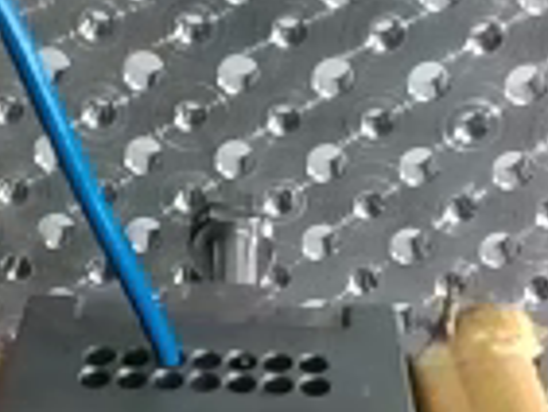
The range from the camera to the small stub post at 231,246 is 25.6 centimetres.
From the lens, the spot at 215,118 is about 24.8 centimetres away.
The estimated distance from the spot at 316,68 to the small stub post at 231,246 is 4.4 centimetres.
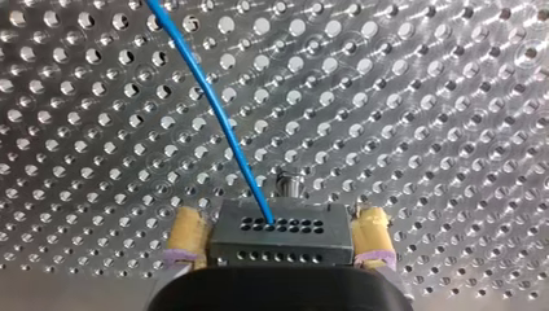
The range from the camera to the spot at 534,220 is 26.7 centimetres.
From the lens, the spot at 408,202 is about 26.5 centimetres away.
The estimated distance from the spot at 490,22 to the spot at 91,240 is 29.9 centimetres.
